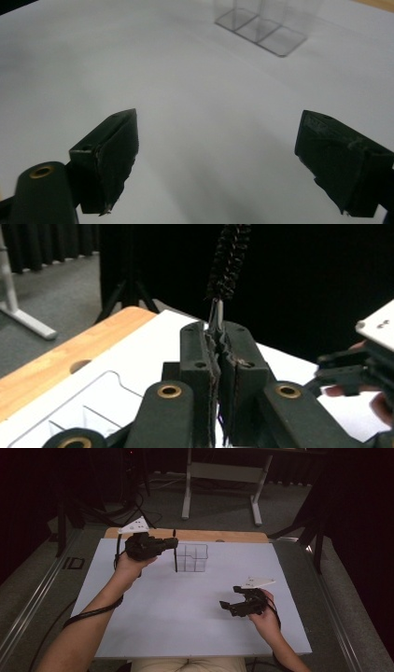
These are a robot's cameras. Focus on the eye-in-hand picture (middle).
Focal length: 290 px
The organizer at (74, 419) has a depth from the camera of 28 centimetres.
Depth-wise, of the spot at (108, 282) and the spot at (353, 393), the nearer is the spot at (353, 393).
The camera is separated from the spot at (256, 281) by 103 centimetres.
